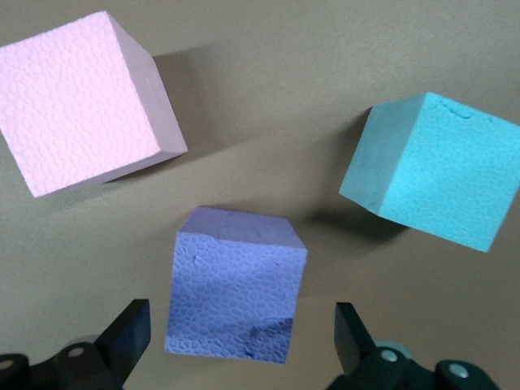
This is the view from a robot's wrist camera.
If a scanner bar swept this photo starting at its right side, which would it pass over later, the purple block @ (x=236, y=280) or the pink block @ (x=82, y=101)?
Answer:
the pink block
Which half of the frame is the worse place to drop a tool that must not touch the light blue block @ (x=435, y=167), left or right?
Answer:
right
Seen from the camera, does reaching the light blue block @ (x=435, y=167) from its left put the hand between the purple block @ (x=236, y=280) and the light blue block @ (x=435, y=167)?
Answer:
yes
